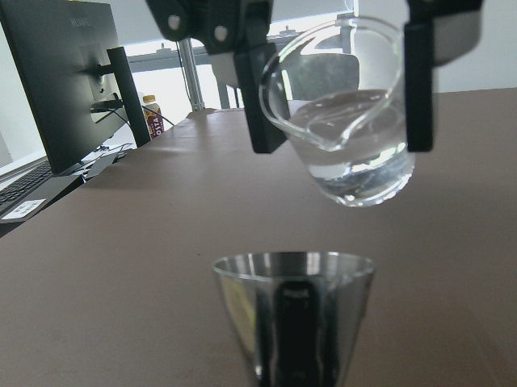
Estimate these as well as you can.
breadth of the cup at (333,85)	2.0 in
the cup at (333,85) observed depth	5.3 in
